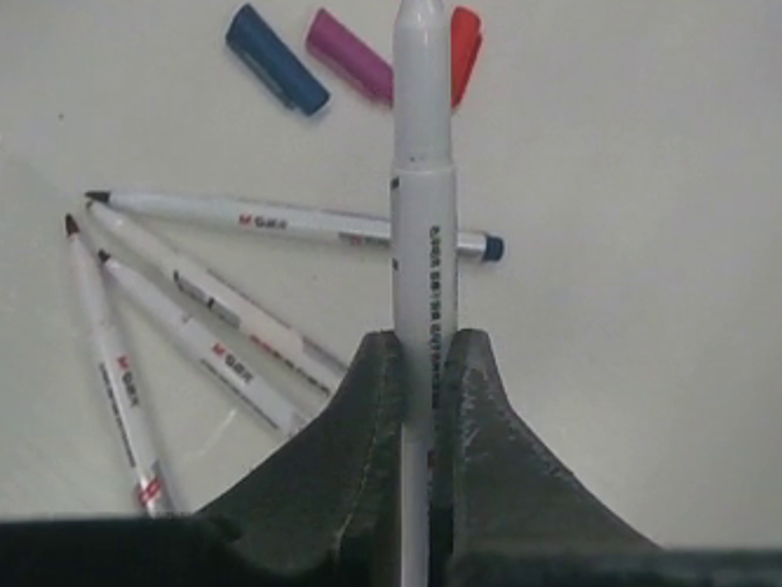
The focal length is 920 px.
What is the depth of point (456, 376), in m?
0.13
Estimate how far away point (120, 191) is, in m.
0.28
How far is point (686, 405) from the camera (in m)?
0.34
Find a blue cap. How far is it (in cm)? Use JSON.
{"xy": [252, 41], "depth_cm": 30.2}
